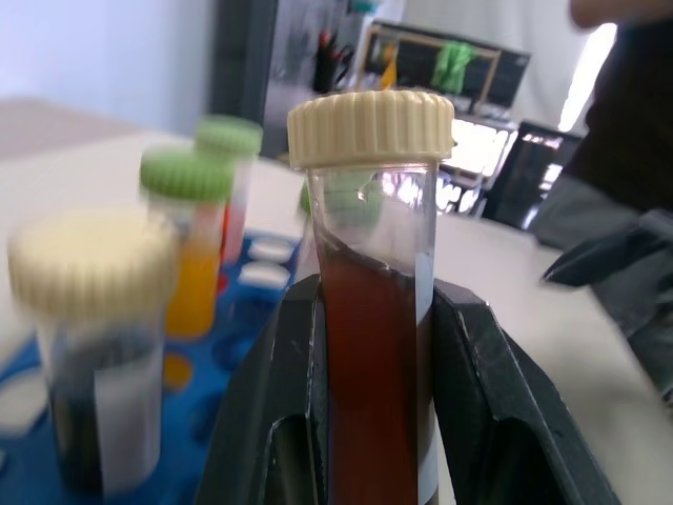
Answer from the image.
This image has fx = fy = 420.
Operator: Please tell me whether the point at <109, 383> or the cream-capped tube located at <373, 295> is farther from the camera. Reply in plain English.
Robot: It's the point at <109, 383>.
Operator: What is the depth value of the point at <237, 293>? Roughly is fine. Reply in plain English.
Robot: The point at <237, 293> sits about 23cm away.
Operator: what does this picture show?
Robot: a black gripper holding a cream-capped tube of reddish-brown stuff, with other capped tubes and a blue rack beside it.
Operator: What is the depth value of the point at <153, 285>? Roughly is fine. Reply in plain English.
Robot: I'd say 10cm.
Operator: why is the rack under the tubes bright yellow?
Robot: it's actually blue, not yellow.
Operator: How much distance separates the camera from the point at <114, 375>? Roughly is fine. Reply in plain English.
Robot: Approximately 11cm.
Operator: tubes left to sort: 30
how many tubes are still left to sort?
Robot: 30 tubes
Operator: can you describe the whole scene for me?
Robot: a black gripper is holding a clear tube with a cream ribbed cap and dark reddish-brown contents above a pale table. to the left, more tubes with green and cream caps stand around a blue rack with round holes. the background is blurry, with some dark equipment and part of a person on the right.
